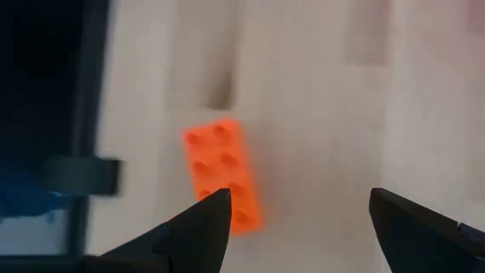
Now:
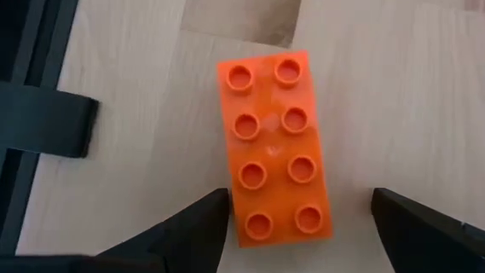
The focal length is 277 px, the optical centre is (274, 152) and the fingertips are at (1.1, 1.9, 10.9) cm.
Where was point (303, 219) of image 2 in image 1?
[238, 218]
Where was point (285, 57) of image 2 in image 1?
[217, 125]
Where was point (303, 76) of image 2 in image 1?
[231, 133]
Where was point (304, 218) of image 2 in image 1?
[239, 218]
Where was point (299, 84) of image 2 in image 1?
[227, 139]
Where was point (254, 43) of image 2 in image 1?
[209, 110]
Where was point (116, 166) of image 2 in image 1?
[136, 200]
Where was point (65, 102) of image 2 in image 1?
[98, 164]
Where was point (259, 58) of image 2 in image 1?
[203, 126]
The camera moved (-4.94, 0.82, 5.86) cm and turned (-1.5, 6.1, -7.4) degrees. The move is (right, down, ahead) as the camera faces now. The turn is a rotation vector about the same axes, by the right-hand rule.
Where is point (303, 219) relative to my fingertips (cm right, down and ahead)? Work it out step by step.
Same point in image 1: (238, 218)
Lens distortion: small
With the camera's turn undone = (238, 218) rotated by (1.5, -6.1, 7.4) degrees = (200, 205)
Parallax in x = 200 - 303 = -103 px
Pixels from centre = 200 - 274 = -74 px
Depth = (focal length * move right - pixels from centre * move ahead) / parallax = (277 * (-4.94) - (-74) * 5.86) / (-103) = (-1368.38 - (-433.64)) / (-103) = -934.74 / (-103) = 9.1 cm
Right of the camera = (x - centre x) * depth / focal length = (303 - 274) * 9.1 / 277 = 1.0 cm
Down from the camera = (y - centre y) * depth / focal length = (219 - 152) * 9.1 / 277 = 2.2 cm
Offset = (right, down, depth) - fingertips = (1.0, 2.2, 9.1) - (1.1, 1.9, 10.9) = (-0.1, 0.3, -1.8) cm
Between the fingers? yes
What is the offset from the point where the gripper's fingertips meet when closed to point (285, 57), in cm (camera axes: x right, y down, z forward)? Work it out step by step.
Same point in image 1: (217, 125)
Lens distortion: small
With the camera's turn undone = (217, 125) rotated by (1.5, -6.1, 7.4) degrees = (190, 108)
Parallax in x = 190 - 285 = -95 px
Pixels from centre = 190 - 274 = -84 px
Depth = (focal length * move right - pixels from centre * move ahead) / parallax = (277 * (-4.94) - (-84) * 5.86) / (-95) = (-1368.38 - (-492.24)) / (-95) = -876.14 / (-95) = 9.2 cm
Right of the camera = (x - centre x) * depth / focal length = (285 - 274) * 9.2 / 277 = 0.4 cm
Down from the camera = (y - centre y) * depth / focal length = (57 - 152) * 9.2 / 277 = -3.2 cm
Offset = (right, down, depth) - fingertips = (0.4, -3.2, 9.2) - (1.1, 1.9, 10.9) = (-0.7, -5.1, -1.7) cm
Between the fingers? no
